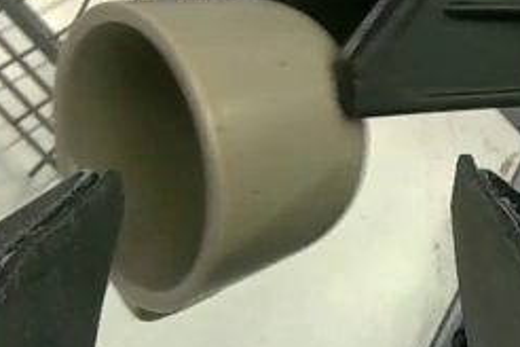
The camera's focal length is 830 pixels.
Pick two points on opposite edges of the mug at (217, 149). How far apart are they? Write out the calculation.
Physical size ≈ 5.9 cm
Edges: (152, 0), (268, 265)
Apparent size = sqrt((268 - 152)^2 + (265 - 0)^2) = 289 px
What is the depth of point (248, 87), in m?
0.159
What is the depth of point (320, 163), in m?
0.171
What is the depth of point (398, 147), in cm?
67.2
